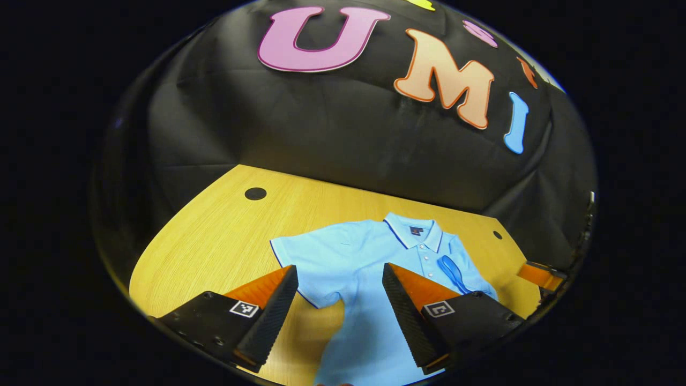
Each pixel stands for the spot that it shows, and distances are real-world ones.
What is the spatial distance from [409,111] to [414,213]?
0.308 m

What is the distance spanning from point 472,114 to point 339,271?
21.83 inches

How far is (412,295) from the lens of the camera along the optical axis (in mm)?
88

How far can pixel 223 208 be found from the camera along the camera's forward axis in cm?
29.3

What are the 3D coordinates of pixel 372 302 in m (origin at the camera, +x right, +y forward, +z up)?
(0.041, 0.197, -0.168)

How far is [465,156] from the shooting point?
1.356ft

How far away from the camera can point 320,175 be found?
0.473 m

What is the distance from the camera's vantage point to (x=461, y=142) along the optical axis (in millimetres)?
389

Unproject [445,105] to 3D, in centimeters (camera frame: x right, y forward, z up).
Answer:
(26.6, 32.9, 27.3)

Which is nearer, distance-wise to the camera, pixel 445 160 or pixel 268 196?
pixel 268 196

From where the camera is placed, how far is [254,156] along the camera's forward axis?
43.7cm

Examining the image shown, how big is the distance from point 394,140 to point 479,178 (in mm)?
356

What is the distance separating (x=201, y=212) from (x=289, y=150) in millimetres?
282

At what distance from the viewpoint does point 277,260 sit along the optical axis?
0.775ft

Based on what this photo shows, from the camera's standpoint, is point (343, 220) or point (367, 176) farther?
point (367, 176)

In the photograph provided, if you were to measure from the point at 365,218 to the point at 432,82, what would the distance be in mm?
429

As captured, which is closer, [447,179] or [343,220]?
[343,220]

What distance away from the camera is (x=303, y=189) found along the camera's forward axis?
426 mm

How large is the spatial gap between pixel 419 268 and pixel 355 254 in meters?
0.123

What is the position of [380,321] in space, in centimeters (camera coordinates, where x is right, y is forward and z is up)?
(5.0, 16.9, -19.1)

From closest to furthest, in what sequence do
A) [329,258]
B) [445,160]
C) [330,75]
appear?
[329,258] → [330,75] → [445,160]

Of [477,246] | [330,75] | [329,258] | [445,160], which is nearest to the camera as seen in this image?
[329,258]

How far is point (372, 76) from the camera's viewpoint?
301 millimetres
